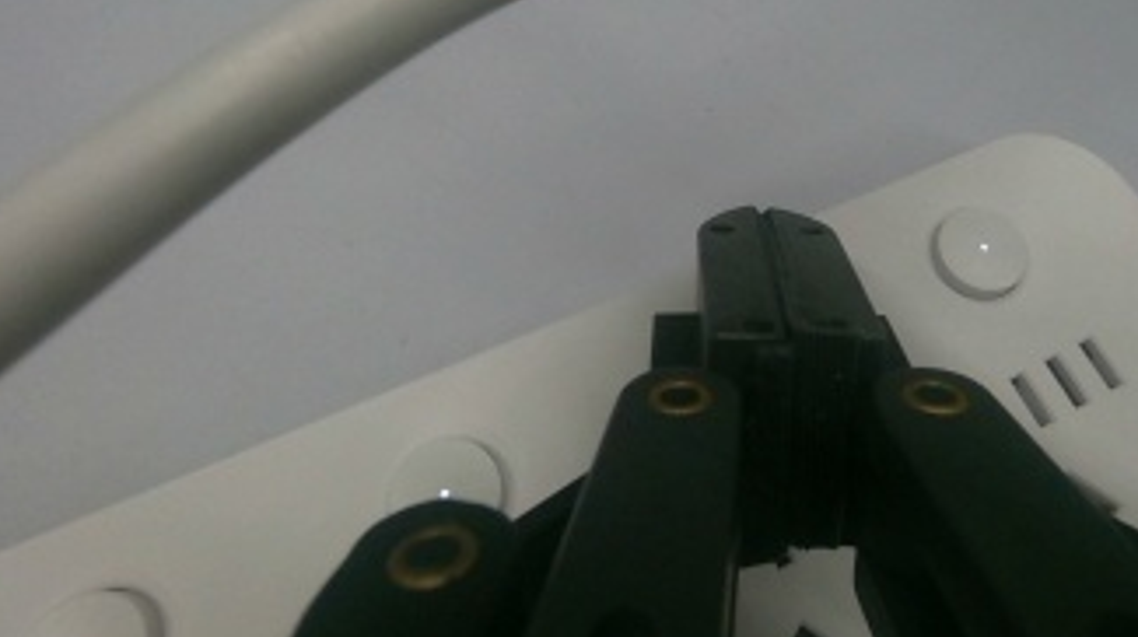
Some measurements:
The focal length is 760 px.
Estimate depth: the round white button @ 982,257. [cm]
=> 11.8 centimeters.
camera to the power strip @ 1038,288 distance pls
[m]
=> 0.118 meters.
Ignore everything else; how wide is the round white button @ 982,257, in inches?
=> 0.6 inches.
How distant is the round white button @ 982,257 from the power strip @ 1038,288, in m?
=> 0.010 meters.
